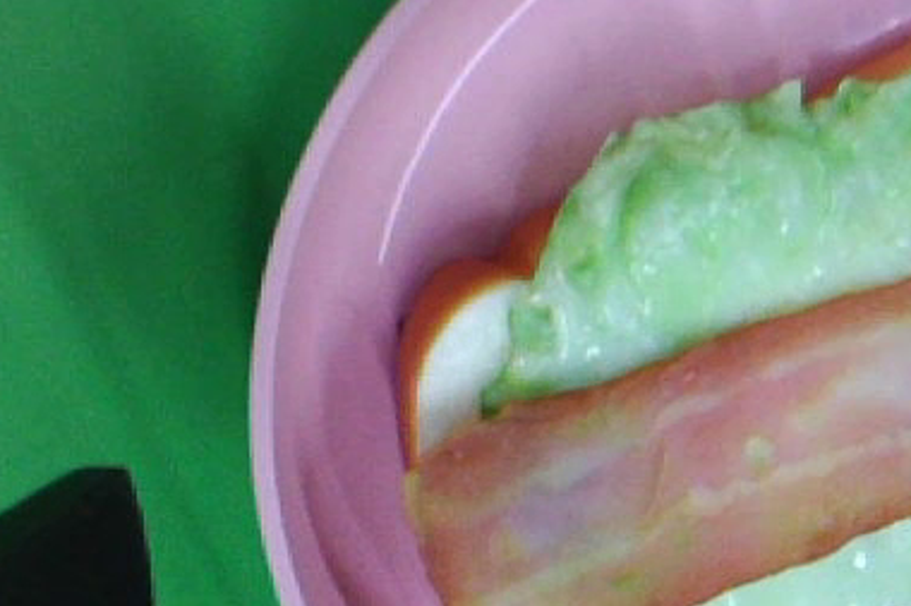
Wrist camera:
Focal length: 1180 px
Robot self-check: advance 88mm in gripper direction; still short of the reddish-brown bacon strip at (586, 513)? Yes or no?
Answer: No.
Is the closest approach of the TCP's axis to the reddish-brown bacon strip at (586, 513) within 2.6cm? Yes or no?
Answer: No.
